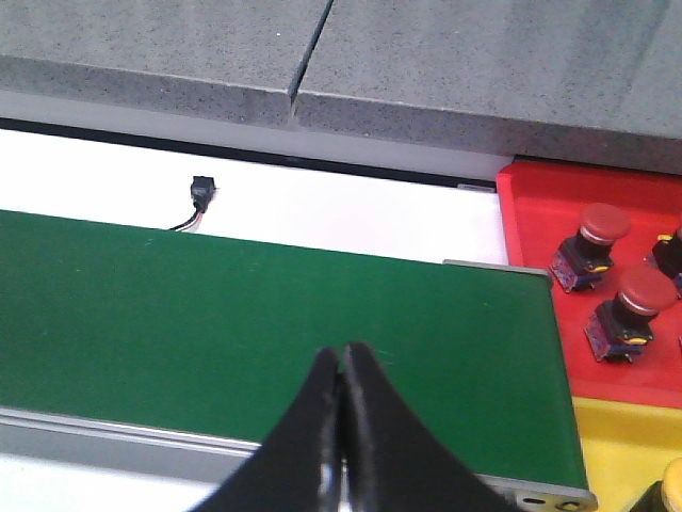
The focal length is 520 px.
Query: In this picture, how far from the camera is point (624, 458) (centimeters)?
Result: The depth is 36.0 centimeters.
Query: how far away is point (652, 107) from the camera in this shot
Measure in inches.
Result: Its depth is about 19.6 inches.
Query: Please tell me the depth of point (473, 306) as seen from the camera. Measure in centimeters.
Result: The camera is 35.8 centimeters from point (473, 306).
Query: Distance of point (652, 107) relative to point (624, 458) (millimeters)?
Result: About 322 millimeters apart.
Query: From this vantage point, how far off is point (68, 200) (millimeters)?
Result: That's 511 millimeters.
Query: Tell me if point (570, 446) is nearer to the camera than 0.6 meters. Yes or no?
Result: Yes.
